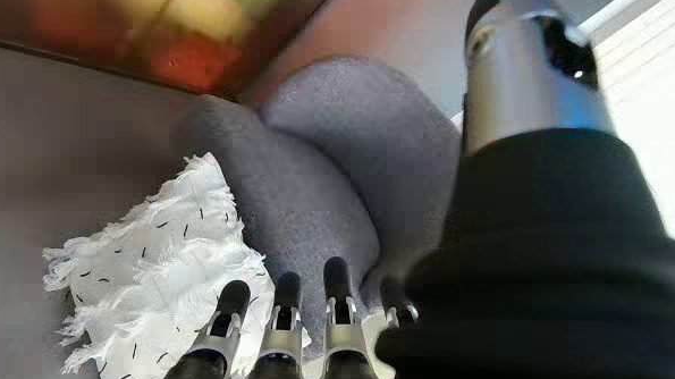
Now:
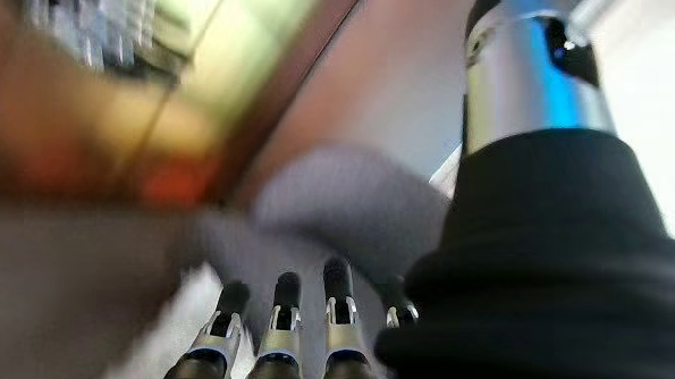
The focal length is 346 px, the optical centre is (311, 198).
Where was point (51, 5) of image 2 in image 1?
out of view
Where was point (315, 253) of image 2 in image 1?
[318, 165]
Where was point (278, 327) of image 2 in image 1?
on the gripper
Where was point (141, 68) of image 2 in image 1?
moved
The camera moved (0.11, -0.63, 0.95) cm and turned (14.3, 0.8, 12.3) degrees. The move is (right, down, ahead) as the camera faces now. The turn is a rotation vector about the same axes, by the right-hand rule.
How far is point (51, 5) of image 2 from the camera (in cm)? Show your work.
In image 1: out of view, so can't triangulate
Estimated depth ≈ 20.2 cm
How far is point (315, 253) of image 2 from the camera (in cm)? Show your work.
In image 1: (318, 165)
Lens distortion: small
With the camera's turn undone = (318, 165) rotated by (-14.3, -0.8, -12.3) degrees = (315, 251)
Parallax in y = 251 - 253 = -2 px, too small to triangulate
Estimated depth ≈ 104.0 cm
